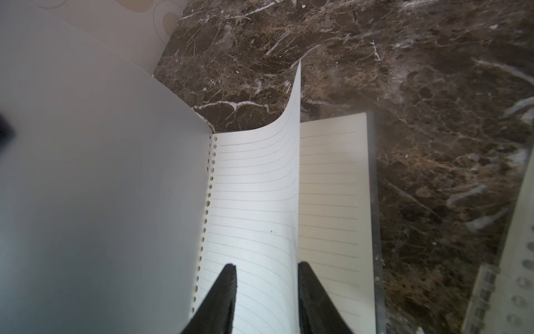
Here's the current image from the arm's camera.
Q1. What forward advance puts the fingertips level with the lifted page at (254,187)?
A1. Approx. 12 cm

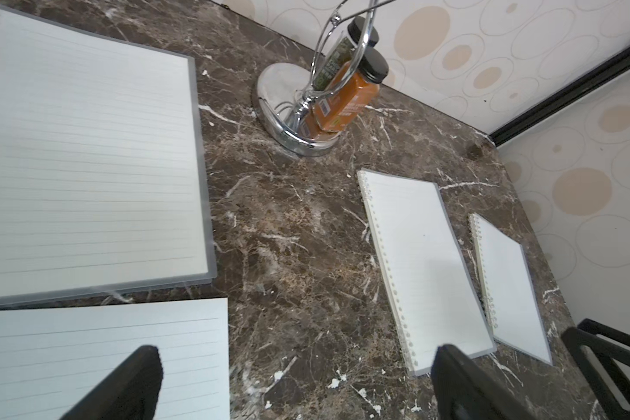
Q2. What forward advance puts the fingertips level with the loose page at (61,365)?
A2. Approx. 7 cm

